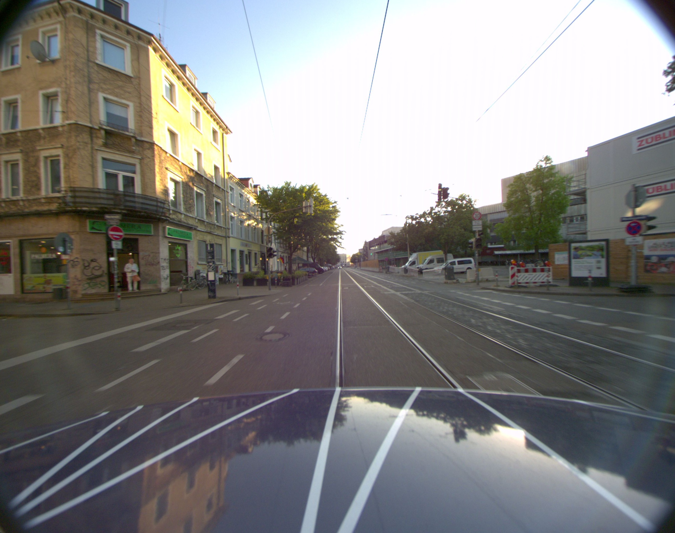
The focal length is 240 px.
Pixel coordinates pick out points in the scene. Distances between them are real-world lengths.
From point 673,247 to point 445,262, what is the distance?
18.4 metres

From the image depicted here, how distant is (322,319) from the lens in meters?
7.51

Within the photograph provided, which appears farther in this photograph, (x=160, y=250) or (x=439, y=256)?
(x=439, y=256)

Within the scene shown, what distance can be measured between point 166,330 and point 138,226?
964 cm

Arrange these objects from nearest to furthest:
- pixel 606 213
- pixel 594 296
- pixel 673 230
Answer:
pixel 594 296 < pixel 673 230 < pixel 606 213

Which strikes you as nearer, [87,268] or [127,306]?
[127,306]

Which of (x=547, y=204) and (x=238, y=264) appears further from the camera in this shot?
(x=547, y=204)

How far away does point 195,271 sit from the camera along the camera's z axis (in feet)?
56.1

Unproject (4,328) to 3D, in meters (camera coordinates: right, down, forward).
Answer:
(-11.03, 1.95, 7.82)

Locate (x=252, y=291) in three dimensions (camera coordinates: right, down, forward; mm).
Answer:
(-6047, 1546, 16623)

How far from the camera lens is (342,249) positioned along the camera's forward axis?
6332 cm

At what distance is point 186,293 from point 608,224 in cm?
2669

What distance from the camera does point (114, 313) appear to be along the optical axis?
32.4 feet

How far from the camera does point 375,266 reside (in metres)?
60.6

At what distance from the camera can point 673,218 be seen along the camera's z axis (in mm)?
12627

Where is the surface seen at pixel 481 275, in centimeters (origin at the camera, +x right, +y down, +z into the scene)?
(1115, 50, 1850)

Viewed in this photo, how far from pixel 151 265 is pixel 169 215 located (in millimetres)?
3367

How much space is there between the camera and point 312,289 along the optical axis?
1791cm

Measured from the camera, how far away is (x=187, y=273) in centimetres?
1614

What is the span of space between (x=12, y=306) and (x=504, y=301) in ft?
75.5

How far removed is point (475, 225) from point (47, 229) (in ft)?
79.2

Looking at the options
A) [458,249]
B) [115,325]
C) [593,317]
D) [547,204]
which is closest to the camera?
[593,317]

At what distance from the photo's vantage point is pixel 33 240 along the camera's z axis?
39.2 feet
